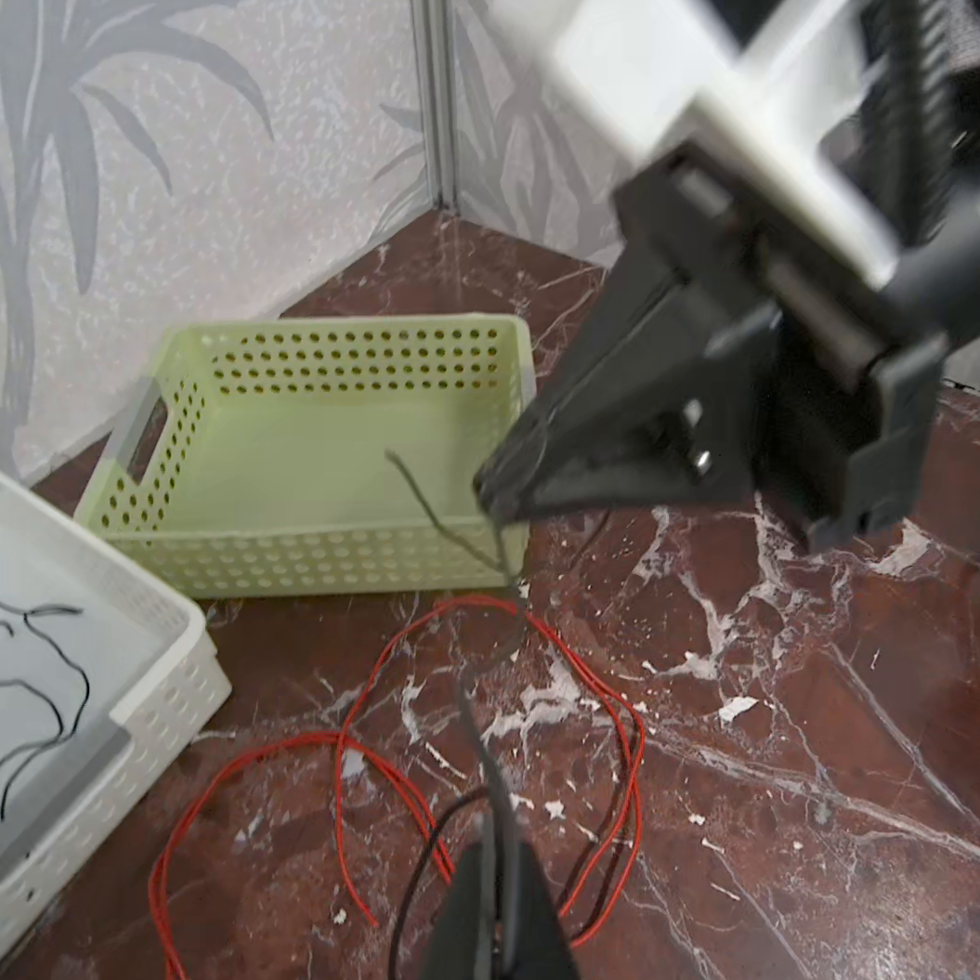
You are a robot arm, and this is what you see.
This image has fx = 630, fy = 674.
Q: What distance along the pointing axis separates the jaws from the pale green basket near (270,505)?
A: 39.3 cm.
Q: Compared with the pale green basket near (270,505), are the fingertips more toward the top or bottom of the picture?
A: Bottom.
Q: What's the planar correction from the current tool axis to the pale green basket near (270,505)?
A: Left 17.7 cm, down 12.7 cm.
